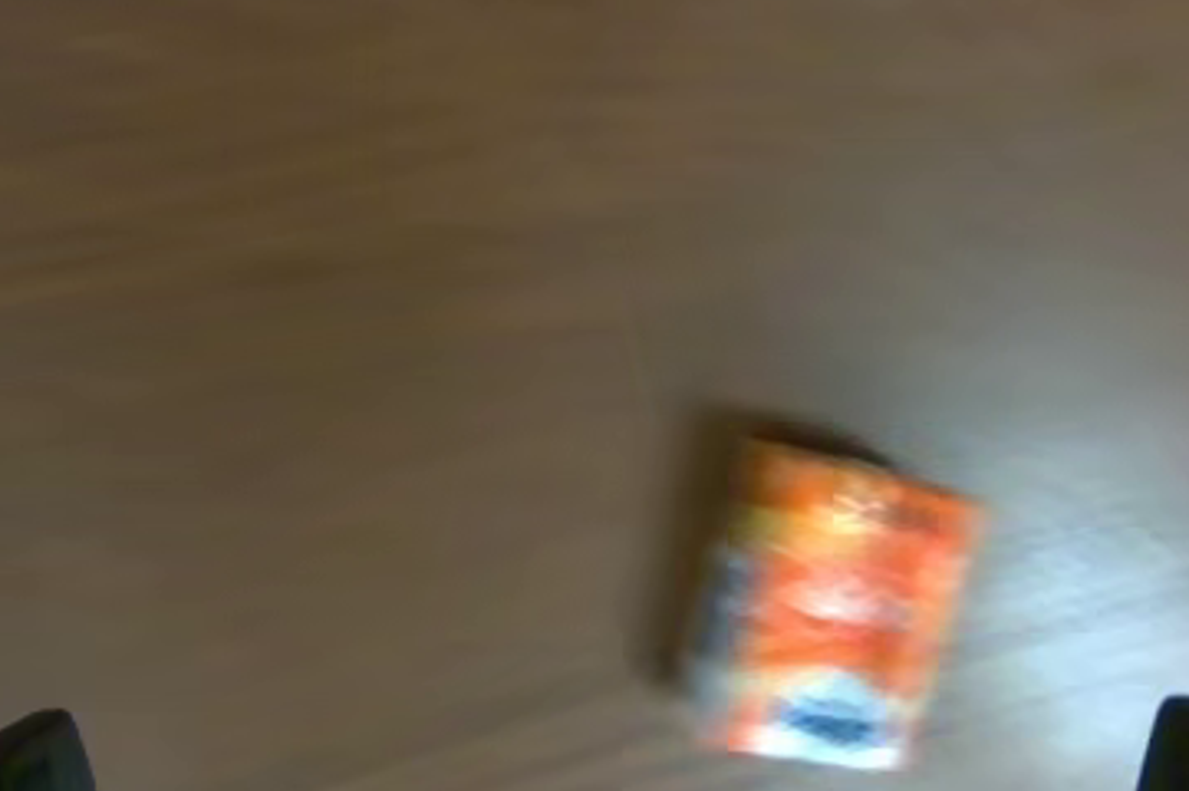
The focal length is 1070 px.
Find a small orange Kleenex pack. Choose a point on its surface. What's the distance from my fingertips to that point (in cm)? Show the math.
Where the fingertips would meet: pixel (612, 763), depth ≈ 9.5 cm
Small orange Kleenex pack: pixel (844, 548), depth ≈ 25.5 cm
Forward = object depth − fingertip depth = 25.5 − 9.5 = 16.0 cm
Right of the fingertips ≈ 5.4 cm
Down from the fingertips ≈ 0.6 cm
Straight-line distance = √(forward² + right² + down²) = √(16.0² + 5.4² + 0.6²) = 16.9 cm
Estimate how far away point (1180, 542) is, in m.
0.316
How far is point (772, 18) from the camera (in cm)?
25.5
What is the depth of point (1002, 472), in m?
0.295
